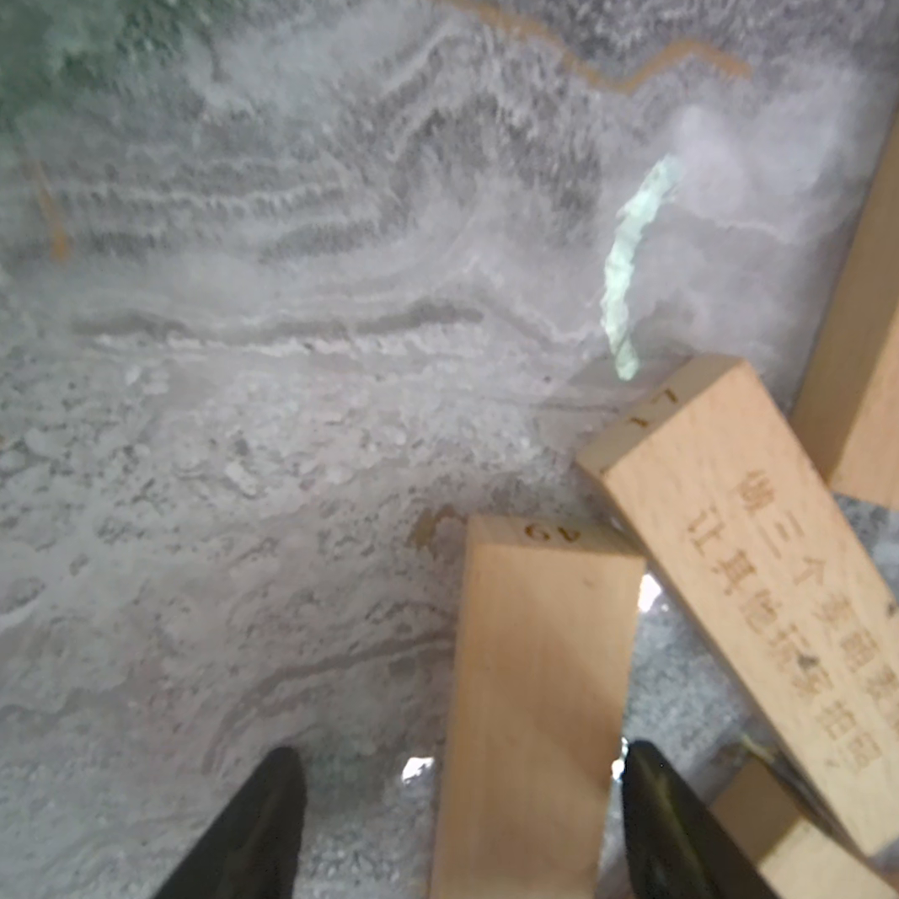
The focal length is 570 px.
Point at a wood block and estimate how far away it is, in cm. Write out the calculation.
Location: (551, 578)
Opposite edges: (448, 737), (617, 755)
Size in the image = sqrt((617 - 448)^2 + (755 - 737)^2) = 170 px
Real size ≈ 2.5 cm
Depth = focal length * real size / size in the image = 570 * 2.5 / 170 = 8.4 cm
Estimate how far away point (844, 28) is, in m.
0.082
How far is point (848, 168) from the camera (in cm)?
8.6
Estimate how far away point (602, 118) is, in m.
0.082
